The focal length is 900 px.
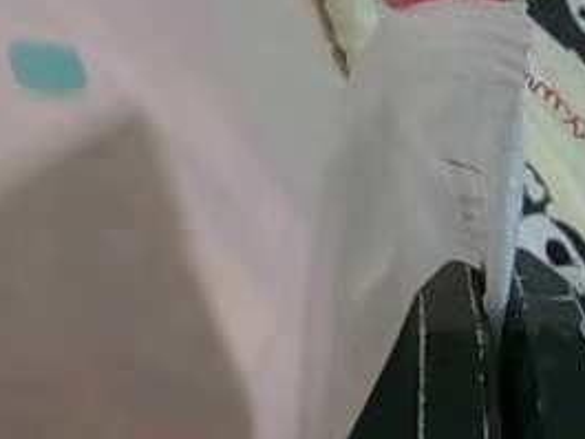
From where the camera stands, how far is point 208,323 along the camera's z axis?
28.6 cm

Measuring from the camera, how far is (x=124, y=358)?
261 mm

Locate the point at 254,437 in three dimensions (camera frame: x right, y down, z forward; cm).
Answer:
(-1.1, 7.0, 29.5)

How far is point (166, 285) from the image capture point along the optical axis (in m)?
0.278

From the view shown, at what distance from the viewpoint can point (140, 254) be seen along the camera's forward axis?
27.4cm

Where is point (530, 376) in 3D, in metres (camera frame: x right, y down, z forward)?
(0.021, 0.014, 0.079)

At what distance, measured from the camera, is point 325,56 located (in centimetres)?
69.6

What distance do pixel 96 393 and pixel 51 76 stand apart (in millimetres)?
94

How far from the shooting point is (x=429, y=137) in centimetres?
13.8

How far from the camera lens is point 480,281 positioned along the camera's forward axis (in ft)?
0.316

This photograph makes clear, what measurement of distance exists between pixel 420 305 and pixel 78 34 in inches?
8.88

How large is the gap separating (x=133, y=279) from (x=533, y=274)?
0.627ft

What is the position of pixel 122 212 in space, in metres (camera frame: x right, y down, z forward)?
(-0.049, -0.002, 0.275)

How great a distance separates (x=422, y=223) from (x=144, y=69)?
0.634ft

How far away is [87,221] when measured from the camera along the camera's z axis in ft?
0.870

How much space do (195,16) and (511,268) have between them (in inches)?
10.82

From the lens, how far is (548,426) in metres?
0.073

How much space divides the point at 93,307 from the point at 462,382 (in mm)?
192

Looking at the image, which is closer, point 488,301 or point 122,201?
point 488,301
